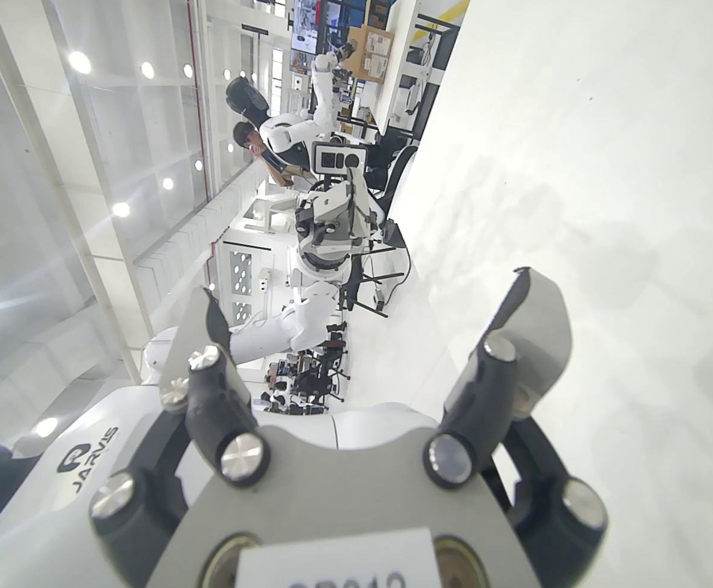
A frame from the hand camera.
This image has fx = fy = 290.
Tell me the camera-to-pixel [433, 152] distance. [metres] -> 0.47m.
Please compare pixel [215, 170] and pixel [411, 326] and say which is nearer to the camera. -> Pixel [411, 326].
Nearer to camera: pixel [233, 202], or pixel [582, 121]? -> Pixel [582, 121].
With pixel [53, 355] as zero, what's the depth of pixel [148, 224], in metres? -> 0.85m.
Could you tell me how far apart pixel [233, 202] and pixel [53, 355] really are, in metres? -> 3.75m.
